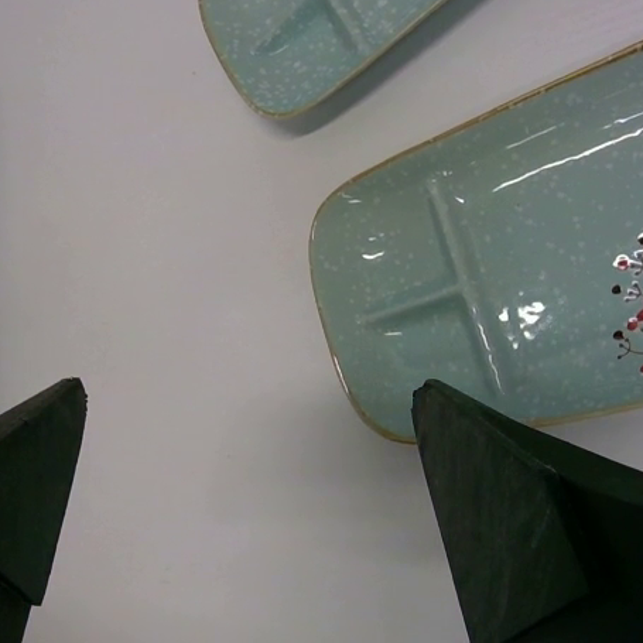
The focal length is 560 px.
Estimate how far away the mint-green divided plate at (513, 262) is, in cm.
23.6
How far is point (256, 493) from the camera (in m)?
0.335
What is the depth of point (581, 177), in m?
0.235
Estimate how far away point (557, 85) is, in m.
0.227
